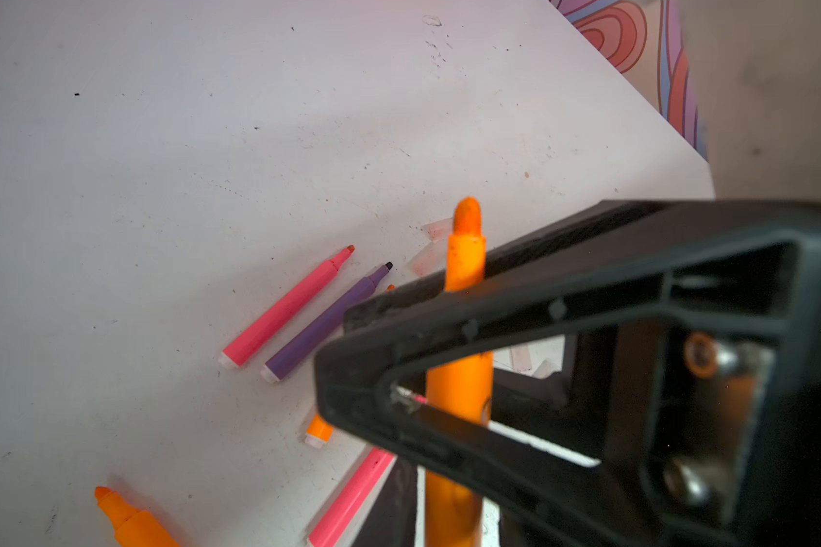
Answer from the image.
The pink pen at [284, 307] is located 20 centimetres from the end effector's fingertips.
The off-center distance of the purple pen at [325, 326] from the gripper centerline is 10 centimetres left.
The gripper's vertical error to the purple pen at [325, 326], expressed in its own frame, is 5 centimetres down.
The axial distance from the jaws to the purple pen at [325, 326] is 15 centimetres.
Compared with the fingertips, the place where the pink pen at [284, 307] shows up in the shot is higher.
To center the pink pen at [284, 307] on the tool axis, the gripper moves 13 centimetres left and 4 centimetres down.
